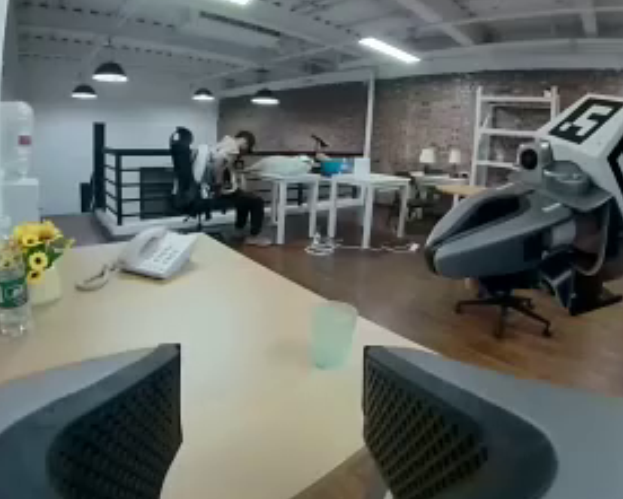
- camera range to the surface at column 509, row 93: 404 cm
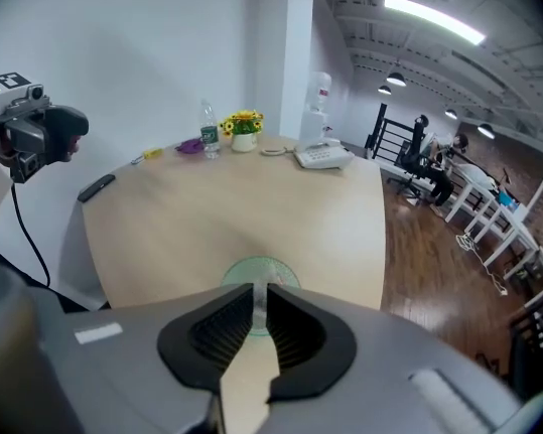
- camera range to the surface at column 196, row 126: 78 cm
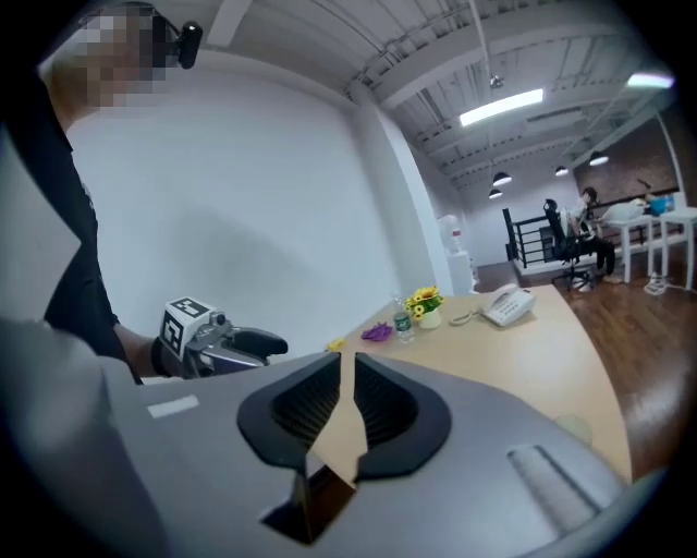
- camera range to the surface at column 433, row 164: 347 cm
